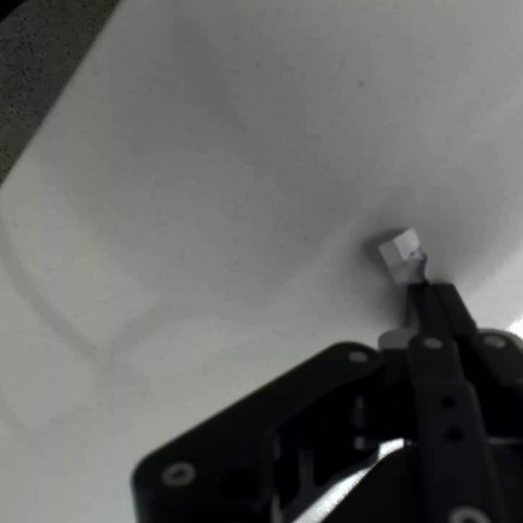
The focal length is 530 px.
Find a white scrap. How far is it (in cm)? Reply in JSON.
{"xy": [401, 254], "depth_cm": 16.2}
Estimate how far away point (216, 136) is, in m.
0.155
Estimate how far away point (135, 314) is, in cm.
17.3
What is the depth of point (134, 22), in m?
0.146
